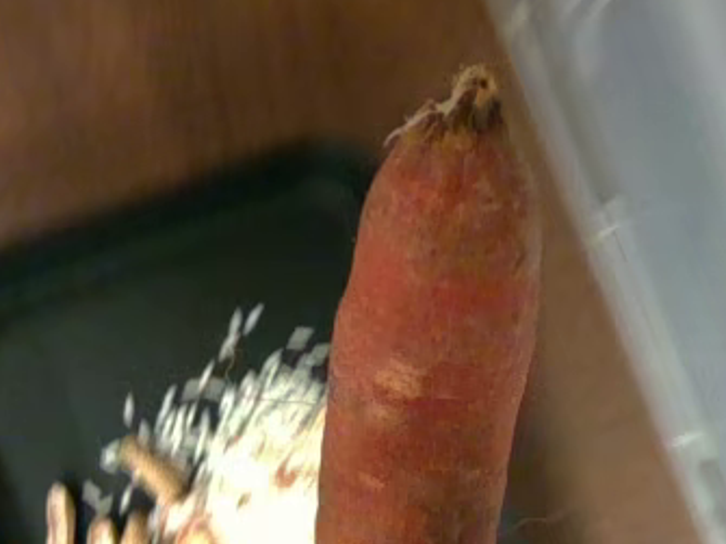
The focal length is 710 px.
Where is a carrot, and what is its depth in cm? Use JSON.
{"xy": [438, 308], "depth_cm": 7.4}
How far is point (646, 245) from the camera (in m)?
0.27
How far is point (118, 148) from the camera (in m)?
0.24
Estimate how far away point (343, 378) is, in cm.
8.0
